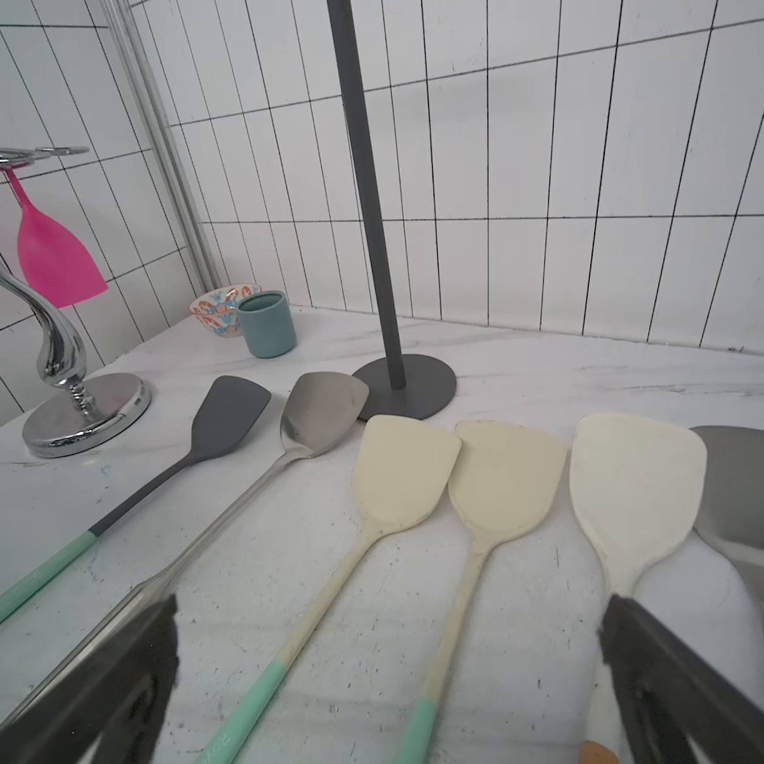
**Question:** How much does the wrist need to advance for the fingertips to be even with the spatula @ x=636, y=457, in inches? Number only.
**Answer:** 8.5

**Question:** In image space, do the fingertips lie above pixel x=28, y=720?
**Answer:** yes

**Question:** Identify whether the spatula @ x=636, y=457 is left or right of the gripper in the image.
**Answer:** right

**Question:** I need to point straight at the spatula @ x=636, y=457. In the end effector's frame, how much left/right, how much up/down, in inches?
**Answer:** 7.7 right, 4.5 down

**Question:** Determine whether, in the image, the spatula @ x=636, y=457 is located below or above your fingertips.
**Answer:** above

